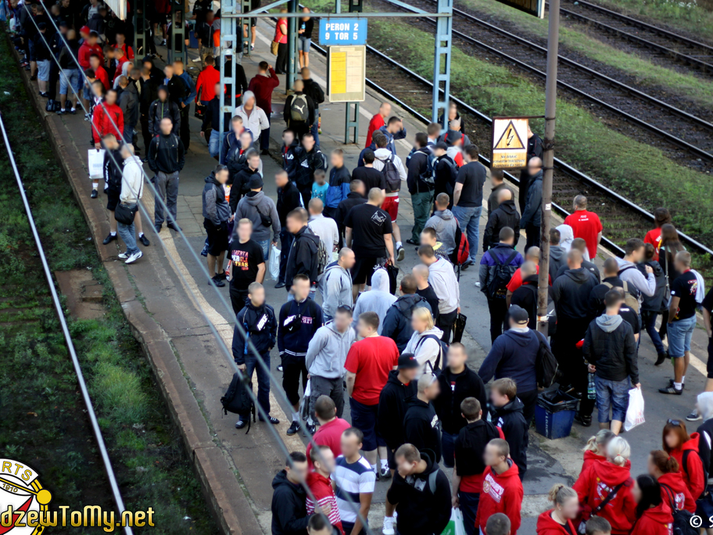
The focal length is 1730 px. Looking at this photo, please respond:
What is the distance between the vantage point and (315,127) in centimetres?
3235

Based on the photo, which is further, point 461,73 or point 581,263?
point 461,73

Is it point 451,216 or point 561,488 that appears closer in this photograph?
point 561,488

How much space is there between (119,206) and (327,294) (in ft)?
23.7

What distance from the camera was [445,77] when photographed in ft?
103

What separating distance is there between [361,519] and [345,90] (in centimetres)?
2028

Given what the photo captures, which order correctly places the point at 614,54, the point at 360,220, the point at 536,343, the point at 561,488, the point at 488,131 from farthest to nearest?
the point at 614,54, the point at 488,131, the point at 360,220, the point at 536,343, the point at 561,488

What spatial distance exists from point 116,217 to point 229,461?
8492 millimetres

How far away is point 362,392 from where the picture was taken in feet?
52.5

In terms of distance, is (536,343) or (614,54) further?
(614,54)

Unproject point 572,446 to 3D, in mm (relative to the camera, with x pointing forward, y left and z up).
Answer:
(18037, -2258, -1866)

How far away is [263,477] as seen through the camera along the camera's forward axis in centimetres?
1671

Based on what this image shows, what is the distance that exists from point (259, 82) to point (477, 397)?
19115 millimetres

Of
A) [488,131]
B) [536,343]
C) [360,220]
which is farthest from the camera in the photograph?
[488,131]

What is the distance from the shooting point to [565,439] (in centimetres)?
1829

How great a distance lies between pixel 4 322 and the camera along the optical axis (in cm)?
2396

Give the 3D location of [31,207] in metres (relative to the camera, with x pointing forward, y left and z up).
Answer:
(30.75, 5.78, 1.06)

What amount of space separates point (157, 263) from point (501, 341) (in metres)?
10.6

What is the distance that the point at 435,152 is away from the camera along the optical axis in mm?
26089

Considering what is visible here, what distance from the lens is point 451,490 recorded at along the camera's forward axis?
14.1 meters

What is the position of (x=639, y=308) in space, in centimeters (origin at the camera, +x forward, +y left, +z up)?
(2031, -333, -48)

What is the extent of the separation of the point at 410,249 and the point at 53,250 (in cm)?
575

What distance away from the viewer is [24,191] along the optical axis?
31.8 meters
